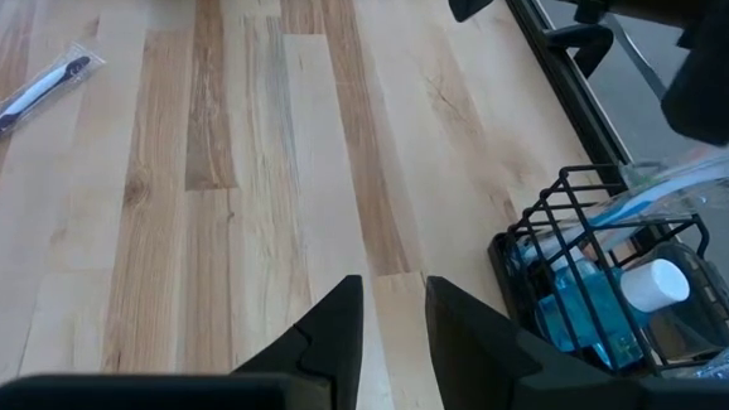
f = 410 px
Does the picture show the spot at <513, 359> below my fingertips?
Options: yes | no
yes
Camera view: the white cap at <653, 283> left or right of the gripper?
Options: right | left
right
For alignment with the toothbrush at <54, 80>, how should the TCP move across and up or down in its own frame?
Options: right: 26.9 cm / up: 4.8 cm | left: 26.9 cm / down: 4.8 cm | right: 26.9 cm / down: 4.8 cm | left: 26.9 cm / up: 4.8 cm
left: 26.9 cm / up: 4.8 cm
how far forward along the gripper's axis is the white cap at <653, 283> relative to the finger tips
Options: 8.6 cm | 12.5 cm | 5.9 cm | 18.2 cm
8.6 cm
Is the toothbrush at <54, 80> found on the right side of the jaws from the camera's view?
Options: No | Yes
No
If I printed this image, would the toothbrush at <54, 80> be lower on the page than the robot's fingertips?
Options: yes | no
no
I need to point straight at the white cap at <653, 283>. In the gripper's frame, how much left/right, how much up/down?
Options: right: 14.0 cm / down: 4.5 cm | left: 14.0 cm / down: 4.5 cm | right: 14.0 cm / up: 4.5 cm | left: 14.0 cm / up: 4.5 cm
right: 14.0 cm / down: 4.5 cm
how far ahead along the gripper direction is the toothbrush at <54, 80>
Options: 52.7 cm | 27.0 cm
27.0 cm
